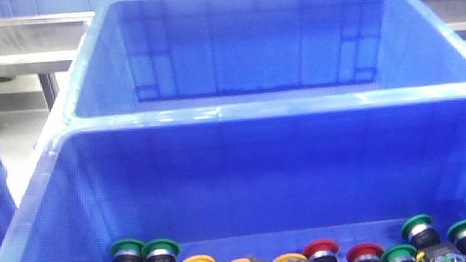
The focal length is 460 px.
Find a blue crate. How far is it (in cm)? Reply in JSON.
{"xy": [205, 51], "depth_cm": 70.9}
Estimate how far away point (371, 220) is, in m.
0.53
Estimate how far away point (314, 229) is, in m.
0.52
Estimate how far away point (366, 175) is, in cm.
48.2
